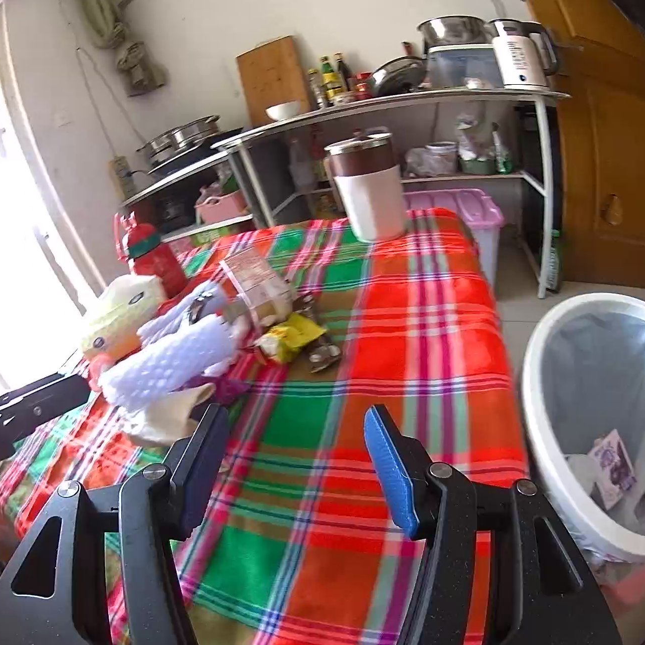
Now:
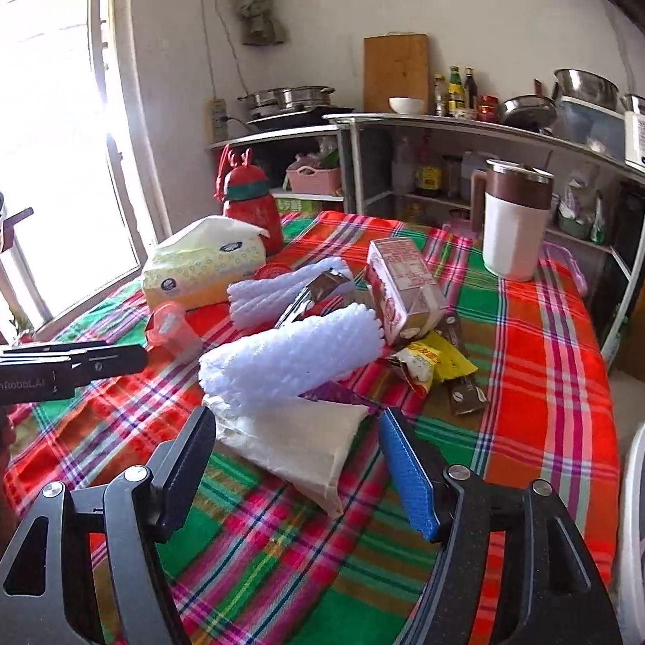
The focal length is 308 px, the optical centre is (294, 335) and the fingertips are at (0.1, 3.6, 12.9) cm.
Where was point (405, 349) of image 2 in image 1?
[264, 334]
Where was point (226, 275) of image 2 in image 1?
[136, 322]
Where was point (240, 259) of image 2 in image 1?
[143, 307]
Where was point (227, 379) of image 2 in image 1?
[117, 391]
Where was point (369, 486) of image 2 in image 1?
[248, 445]
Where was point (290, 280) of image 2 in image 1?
[177, 311]
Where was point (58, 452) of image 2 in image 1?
[50, 490]
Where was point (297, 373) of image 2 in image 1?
[159, 376]
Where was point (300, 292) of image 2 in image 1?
[183, 318]
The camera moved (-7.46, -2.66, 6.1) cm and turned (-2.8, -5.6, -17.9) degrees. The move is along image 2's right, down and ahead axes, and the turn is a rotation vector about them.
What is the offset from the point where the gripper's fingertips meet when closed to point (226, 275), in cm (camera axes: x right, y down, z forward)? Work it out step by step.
In image 1: (136, 322)
Lens distortion: too large to triangulate
Estimated depth ≈ 30.4 cm
Right of the camera ≈ -6.9 cm
Down from the camera ≈ -6.1 cm
Offset = (right, down, depth) - fingertips = (-6.9, -6.1, 30.4) - (0.1, 3.6, 12.9) = (-7.0, -9.7, 17.5) cm
Between the fingers? no
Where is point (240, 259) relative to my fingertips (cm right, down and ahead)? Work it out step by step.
In image 1: (143, 307)
Lens distortion: too large to triangulate
Estimated depth ≈ 30.2 cm
Right of the camera ≈ -5.5 cm
Down from the camera ≈ -7.7 cm
Offset = (right, down, depth) - fingertips = (-5.5, -7.7, 30.2) - (0.1, 3.6, 12.9) = (-5.6, -11.3, 17.3) cm
Between the fingers? no
